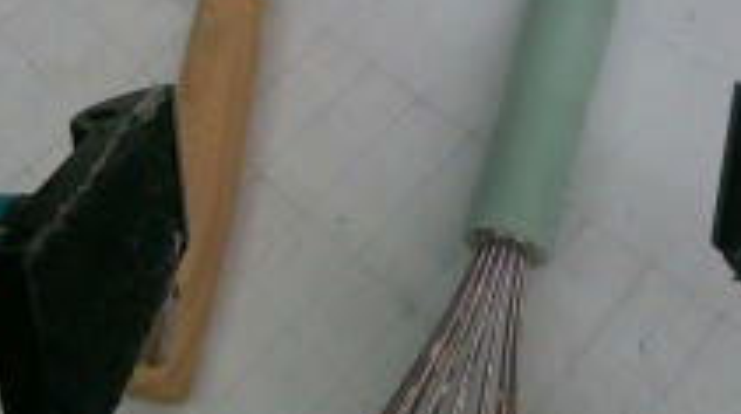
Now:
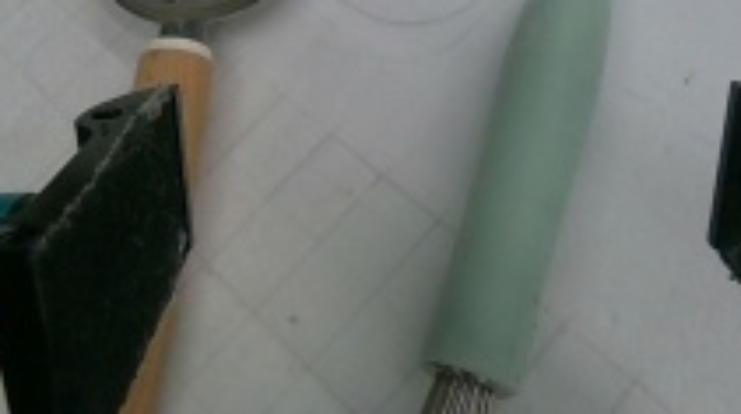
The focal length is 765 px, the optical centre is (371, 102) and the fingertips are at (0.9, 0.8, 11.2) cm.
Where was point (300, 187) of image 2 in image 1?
[344, 109]
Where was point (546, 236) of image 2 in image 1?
[571, 133]
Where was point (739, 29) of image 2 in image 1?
out of view
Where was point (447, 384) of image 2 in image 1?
[487, 252]
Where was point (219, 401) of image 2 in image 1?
[274, 289]
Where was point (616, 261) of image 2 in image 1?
[631, 166]
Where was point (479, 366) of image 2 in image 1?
[517, 230]
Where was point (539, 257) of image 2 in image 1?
[565, 150]
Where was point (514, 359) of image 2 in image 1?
[547, 226]
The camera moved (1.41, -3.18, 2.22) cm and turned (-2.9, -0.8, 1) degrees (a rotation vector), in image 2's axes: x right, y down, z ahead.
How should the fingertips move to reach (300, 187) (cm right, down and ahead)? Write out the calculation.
In image 1: (344, 109)
Lens distortion: small
Corrected for the turn = (344, 109) rotated by (2.9, 0.8, -1) degrees = (354, 71)
Parallax in y = 71 - 187 = -116 px
Pixels from centre = 71 - 102 = -31 px
Depth = (focal length * move down - pixels from centre * move ahead) / parallax = (765 * (-3.18) - (-31) * 2.22) / (-116) = (-2432.7 - (-68.82)) / (-116) = -2363.88 / (-116) = 20.4 cm
Right of the camera = (x - centre x) * depth / focal length = (300 - 371) * 20.4 / 765 = -1.9 cm
Down from the camera = (y - centre y) * depth / focal length = (187 - 102) * 20.4 / 765 = 2.3 cm
From the fingertips = (right, down, depth) - fingertips = (-1.9, 2.3, 20.4) - (0.9, 0.8, 11.2) = (-2.8, 1.5, 9.2) cm
Would the fingertips close on that exact spot? no
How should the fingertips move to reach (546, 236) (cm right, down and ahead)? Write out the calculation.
In image 1: (571, 133)
Lens distortion: small
Corrected for the turn = (571, 133) rotated by (2.9, 0.8, -1) degrees = (582, 91)
Parallax in y = 91 - 236 = -145 px
Pixels from centre = 91 - 102 = -11 px
Depth = (focal length * move down - pixels from centre * move ahead) / parallax = (765 * (-3.18) - (-11) * 2.22) / (-145) = (-2432.7 - (-24.42)) / (-145) = -2408.28 / (-145) = 16.6 cm
Right of the camera = (x - centre x) * depth / focal length = (546 - 371) * 16.6 / 765 = 3.8 cm
Down from the camera = (y - centre y) * depth / focal length = (236 - 102) * 16.6 / 765 = 2.9 cm
From the fingertips = (right, down, depth) - fingertips = (3.8, 2.9, 16.6) - (0.9, 0.8, 11.2) = (2.9, 2.1, 5.4) cm
Would the fingertips close on that exact spot? no
